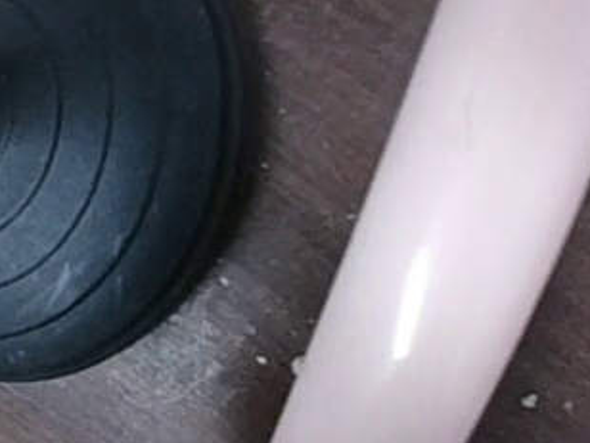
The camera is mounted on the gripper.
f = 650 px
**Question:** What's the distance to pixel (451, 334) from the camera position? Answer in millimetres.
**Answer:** 97

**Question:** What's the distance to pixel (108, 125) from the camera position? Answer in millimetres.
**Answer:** 111

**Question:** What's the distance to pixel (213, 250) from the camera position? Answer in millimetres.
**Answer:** 131

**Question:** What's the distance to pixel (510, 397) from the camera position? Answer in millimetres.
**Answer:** 127

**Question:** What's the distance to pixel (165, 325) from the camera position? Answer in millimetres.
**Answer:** 133

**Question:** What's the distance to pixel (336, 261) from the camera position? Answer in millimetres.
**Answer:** 128

